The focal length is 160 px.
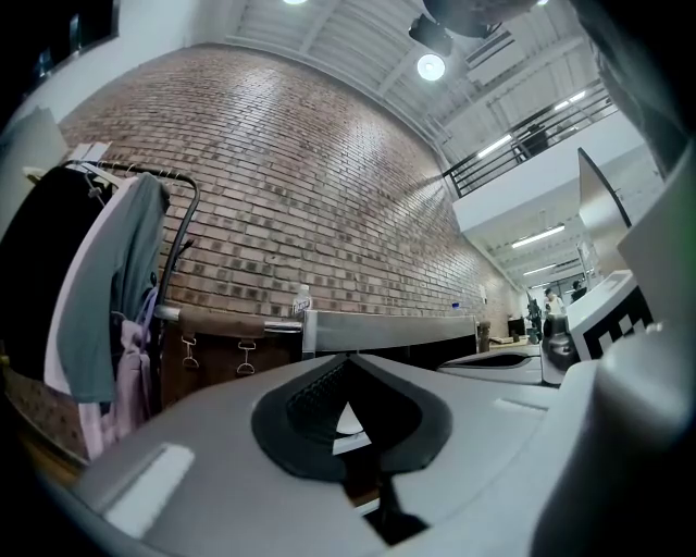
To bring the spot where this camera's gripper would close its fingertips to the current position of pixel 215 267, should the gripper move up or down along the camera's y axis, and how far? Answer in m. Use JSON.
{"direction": "up", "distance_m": 0.087}

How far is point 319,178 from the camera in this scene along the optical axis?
3.394 ft

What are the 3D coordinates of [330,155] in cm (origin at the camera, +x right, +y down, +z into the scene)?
(-14.3, -98.7, 117.1)

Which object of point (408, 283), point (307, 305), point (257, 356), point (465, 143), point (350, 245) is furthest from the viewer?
point (465, 143)

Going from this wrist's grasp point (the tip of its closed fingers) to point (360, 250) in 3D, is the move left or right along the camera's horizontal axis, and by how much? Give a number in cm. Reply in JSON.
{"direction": "right", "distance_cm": 7.6}

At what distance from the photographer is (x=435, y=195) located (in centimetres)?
217.9

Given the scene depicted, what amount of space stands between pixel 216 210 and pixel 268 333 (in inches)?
29.27

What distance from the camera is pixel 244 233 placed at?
697mm

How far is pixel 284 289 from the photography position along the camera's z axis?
2.424 feet

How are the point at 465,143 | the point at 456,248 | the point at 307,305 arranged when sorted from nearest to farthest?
the point at 307,305 → the point at 456,248 → the point at 465,143

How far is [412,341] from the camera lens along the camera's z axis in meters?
0.405

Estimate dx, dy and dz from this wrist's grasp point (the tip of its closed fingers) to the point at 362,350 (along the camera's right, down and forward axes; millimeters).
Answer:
(25, 112, 228)

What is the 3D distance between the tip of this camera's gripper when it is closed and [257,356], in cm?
25.5

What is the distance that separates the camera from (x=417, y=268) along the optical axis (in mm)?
1350

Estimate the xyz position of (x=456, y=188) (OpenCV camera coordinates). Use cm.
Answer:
(229.7, -182.6, 286.6)

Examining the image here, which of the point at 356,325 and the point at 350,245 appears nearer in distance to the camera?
the point at 356,325

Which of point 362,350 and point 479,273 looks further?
point 479,273

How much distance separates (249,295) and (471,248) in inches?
128.69

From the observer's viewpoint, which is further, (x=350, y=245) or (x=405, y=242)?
(x=405, y=242)

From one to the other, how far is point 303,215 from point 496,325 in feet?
12.520

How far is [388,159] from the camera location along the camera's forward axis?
1.707m

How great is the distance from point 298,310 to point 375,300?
1.935ft

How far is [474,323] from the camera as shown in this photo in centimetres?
60.3

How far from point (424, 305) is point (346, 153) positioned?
1.496 m

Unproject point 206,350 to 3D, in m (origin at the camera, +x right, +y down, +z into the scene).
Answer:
(-0.247, 0.133, 0.220)

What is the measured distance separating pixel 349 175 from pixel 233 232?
0.989 meters

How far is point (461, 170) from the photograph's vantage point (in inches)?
111.41
